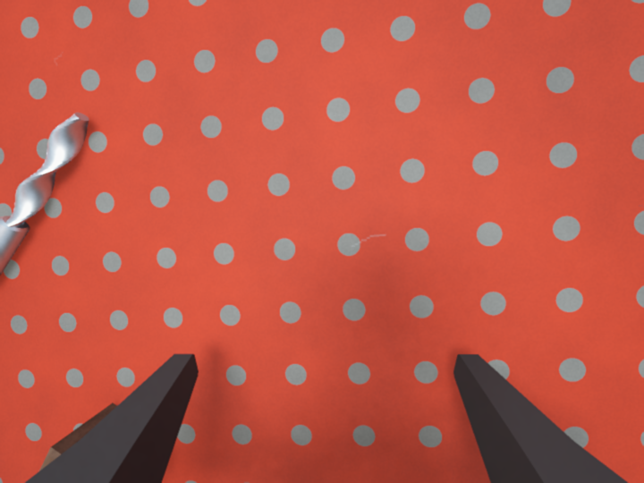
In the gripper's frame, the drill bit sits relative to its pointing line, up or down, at 0.048 m up.
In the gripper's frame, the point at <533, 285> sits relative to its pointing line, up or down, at 0.022 m up.
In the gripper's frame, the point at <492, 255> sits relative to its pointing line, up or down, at 0.030 m up.
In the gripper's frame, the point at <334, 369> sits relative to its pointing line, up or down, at 0.013 m down.
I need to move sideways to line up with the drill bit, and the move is 0.111 m to the left.
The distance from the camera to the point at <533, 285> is 0.110 m.
